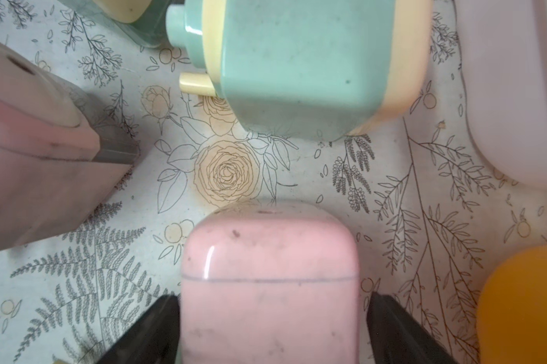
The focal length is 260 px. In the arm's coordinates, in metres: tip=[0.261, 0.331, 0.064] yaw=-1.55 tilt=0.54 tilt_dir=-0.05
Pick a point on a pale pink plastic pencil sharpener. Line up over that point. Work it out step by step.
Pale pink plastic pencil sharpener: at (269, 258)
Spot straight below the gripper: (273, 313)
Offset right in the picture ≈ -0.002 m
Offset up in the picture ≈ 0.025 m
Picture right, in the arm's axes = (cos(yaw), sin(yaw)) = (cos(-1.55), sin(-1.55)) = (0.021, -1.000)
Picture up, in the arm's axes = (-sin(yaw), cos(yaw)) = (1.000, 0.021)
Move = offset right × picture right + offset up × picture up = -0.002 × (0.021, -1.000) + 0.025 × (1.000, 0.021) = (0.025, 0.003) m
Goal = tip + move = (0.261, 0.331) + (0.025, 0.003) = (0.286, 0.334) m
Length of the move = √(0.025² + 0.003²) = 0.025 m
Lined up before moving (within 0.02 m)? 0.025 ≥ 0.02, so no
